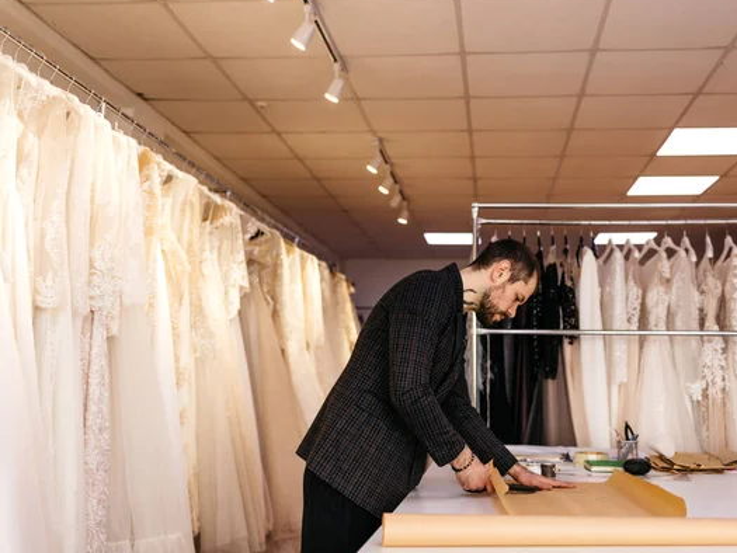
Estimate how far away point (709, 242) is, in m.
3.68
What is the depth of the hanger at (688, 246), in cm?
377.8
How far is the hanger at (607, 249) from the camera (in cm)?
373.1
